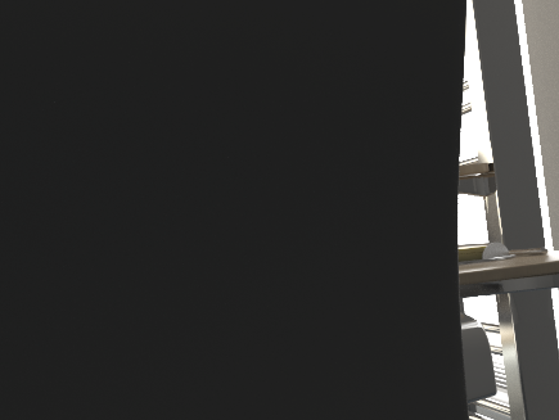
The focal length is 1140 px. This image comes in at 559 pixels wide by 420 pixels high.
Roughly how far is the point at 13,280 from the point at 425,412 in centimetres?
40

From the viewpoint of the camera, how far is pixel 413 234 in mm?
1021

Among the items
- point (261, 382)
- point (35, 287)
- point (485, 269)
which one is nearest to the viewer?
point (35, 287)

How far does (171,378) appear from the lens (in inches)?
37.1

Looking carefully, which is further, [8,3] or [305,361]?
[305,361]

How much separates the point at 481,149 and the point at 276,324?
1051 mm

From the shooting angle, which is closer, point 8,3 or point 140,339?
point 8,3

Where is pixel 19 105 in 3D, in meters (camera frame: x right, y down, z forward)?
(-0.20, -0.08, 0.85)

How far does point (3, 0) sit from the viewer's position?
832 mm

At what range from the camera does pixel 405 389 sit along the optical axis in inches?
40.5

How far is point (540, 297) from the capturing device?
1.90 metres

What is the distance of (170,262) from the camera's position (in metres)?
0.93

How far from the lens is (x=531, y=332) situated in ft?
6.21

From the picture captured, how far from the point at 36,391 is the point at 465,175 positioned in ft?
3.84

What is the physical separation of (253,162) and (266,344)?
0.52ft

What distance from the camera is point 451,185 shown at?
103 centimetres

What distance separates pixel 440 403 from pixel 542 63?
2911mm

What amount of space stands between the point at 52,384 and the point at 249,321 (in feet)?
0.57

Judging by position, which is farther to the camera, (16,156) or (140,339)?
(140,339)

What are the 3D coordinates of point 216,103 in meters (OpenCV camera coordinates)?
(-0.05, -0.09, 0.92)

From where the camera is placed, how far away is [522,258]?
1.66 m

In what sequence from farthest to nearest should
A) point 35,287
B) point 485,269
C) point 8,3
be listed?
point 485,269, point 35,287, point 8,3

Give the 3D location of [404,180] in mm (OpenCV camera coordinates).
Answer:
(110, -26, 1008)
